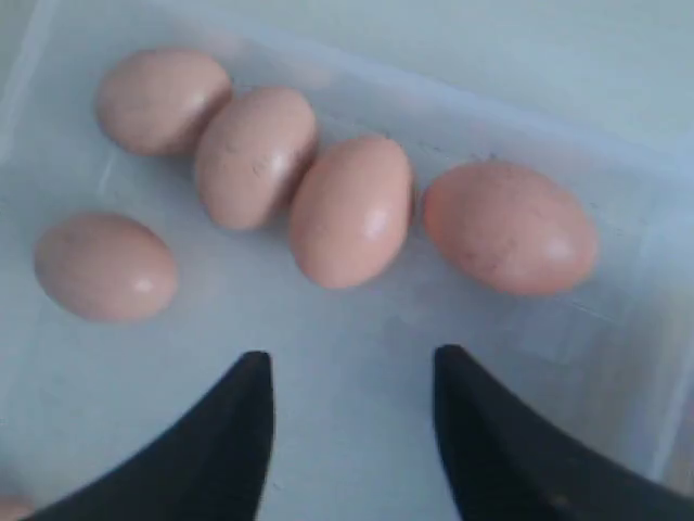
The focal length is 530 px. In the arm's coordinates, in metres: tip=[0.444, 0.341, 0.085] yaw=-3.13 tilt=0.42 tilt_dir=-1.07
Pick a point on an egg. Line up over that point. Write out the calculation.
Egg: at (102, 265)
Spot straight below the gripper: (395, 325)
Offset right in the image ≈ -0.109 m
Offset up in the image ≈ 0.023 m
Image right, in the arm's axes = (cos(yaw), sin(yaw)) = (cos(-3.13), sin(-3.13)) = (-1.000, -0.012)
Image up, in the arm's axes = (-sin(yaw), cos(yaw)) = (0.012, -1.000)
Move = offset right * image right + offset up * image up = -0.109 * (-1.000, -0.012) + 0.023 * (0.012, -1.000) = (0.109, -0.022) m
New position = tip + move = (0.444, 0.341) + (0.109, -0.022) = (0.553, 0.319) m
Length of the move = sqrt(0.109^2 + (-0.022)^2) = 0.111 m
Lined up before moving (within 0.02 m)? 0.111 >= 0.02, so no
